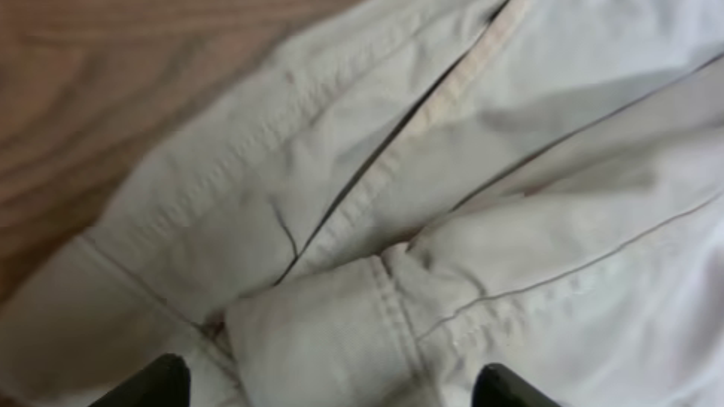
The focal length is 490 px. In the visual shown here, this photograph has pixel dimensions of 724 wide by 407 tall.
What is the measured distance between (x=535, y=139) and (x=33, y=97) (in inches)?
6.99

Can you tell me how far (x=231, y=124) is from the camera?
0.163m

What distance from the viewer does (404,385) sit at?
0.128m

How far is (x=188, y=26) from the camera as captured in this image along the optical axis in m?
0.160

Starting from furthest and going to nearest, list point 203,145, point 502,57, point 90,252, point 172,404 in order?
point 502,57, point 203,145, point 90,252, point 172,404

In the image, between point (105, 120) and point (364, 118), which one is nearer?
point (105, 120)

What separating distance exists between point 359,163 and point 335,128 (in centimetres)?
1.5

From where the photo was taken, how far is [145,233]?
5.74 inches

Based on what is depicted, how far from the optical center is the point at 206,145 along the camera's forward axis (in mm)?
159

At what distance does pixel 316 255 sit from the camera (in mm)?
164

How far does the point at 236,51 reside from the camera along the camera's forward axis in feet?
0.539

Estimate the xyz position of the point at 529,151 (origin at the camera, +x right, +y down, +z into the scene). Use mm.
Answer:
(65, -20, 194)

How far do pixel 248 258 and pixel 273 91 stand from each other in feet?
0.192

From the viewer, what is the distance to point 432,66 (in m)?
0.179

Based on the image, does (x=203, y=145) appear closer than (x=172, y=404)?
No

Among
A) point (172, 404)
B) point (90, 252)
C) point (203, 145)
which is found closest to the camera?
point (172, 404)

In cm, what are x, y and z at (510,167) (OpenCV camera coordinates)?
(5.7, -1.4, 19.1)

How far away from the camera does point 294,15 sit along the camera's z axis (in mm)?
171

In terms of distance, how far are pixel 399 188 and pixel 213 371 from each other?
0.088 m

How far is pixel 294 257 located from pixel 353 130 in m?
0.050

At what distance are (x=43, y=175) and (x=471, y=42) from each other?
15.2cm

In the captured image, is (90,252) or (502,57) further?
(502,57)

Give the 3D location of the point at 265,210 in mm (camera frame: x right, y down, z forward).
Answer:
(-32, 3, 161)
